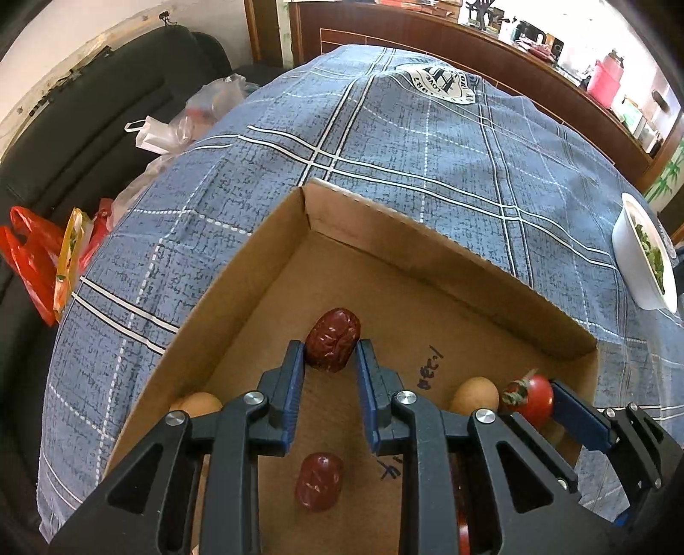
Operator: which of point <534, 223> and point <331, 312> does the camera see from farther away
Answer in a sentence.
Robot: Checking point <534, 223> against point <331, 312>, the farther from the camera turns out to be point <534, 223>.
Operator: Tell me the distance between the camera and point <527, 309>. Answer in a sentence.
Robot: Point <527, 309> appears at a camera distance of 11.2 cm.
Operator: Please report the distance between the lens and point <394, 262>. Answer in a sentence.
Robot: Measured from the camera, point <394, 262> is 14.6 cm away.
Operator: In this picture, how far from the camera is point <549, 229>? Answer in a sentence.
Robot: The depth at point <549, 229> is 16.3 cm.
Operator: how far away is point <179, 200> from the camera in this shot
Answer in a sentence.
Robot: The camera sees point <179, 200> at a depth of 15.5 cm.
Operator: From point <394, 262>, how far is point <549, 229>? Answer in a sentence.
Robot: The distance from point <394, 262> to point <549, 229> is 15.5 cm.
